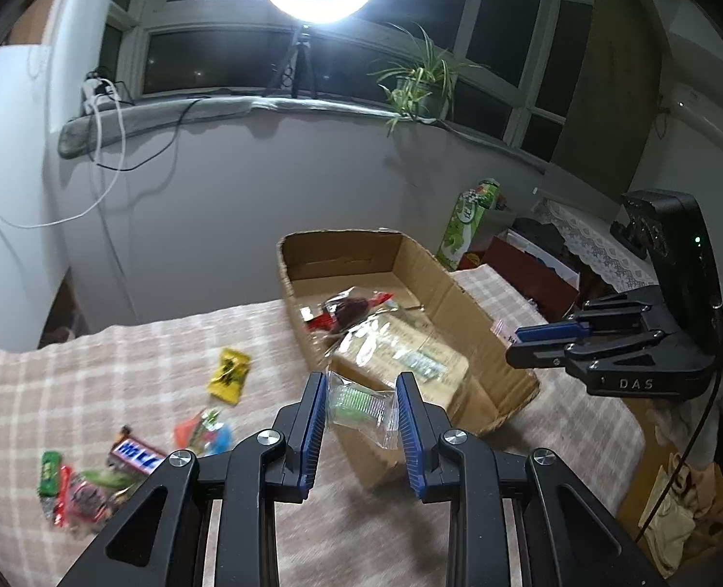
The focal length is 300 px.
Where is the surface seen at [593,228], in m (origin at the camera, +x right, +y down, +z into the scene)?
(0.954, -0.280, 0.930)

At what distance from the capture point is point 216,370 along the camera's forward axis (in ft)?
0.761

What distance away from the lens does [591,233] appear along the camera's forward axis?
91.2cm

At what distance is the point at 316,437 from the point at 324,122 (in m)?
0.633

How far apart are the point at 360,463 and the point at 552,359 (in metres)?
0.143

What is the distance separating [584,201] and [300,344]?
60.66 inches

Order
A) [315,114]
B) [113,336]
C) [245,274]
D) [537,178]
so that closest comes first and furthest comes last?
[113,336], [315,114], [245,274], [537,178]

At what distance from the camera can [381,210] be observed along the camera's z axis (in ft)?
2.562

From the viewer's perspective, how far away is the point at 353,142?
24.49 inches

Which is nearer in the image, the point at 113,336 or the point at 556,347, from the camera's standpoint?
the point at 556,347

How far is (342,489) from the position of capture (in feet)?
0.583

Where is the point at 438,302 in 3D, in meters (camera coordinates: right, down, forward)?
(0.088, 0.010, 0.329)

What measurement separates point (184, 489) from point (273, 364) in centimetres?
20.6

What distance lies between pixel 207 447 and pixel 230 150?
21.54 inches

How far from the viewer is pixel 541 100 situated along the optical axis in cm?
152.4

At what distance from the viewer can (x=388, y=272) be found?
1.307ft

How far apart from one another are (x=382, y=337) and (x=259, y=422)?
123 millimetres

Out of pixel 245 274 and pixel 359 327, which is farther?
pixel 245 274

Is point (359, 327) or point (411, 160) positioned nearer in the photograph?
point (359, 327)

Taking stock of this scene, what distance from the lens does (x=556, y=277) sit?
0.696m

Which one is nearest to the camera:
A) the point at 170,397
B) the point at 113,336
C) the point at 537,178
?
the point at 170,397

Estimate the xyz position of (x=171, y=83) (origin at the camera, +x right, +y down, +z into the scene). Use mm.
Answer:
(-785, -880, 812)

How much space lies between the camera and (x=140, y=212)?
48.2 cm
